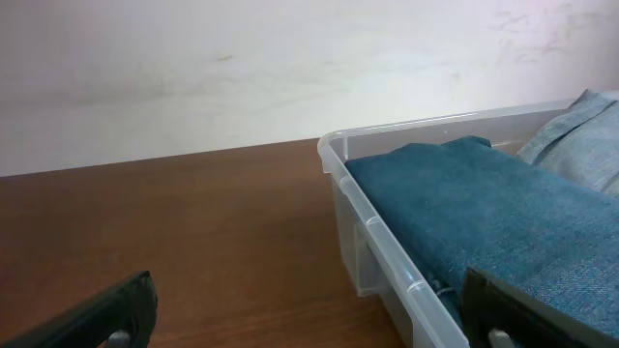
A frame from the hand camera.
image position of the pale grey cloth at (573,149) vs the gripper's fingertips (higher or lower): higher
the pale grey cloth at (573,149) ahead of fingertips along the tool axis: 20.1 cm
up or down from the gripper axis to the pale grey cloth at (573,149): down
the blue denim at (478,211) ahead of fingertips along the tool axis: 10.7 cm
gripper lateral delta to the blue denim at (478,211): 11.3 cm right
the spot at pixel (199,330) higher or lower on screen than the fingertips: lower
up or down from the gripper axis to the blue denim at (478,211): down
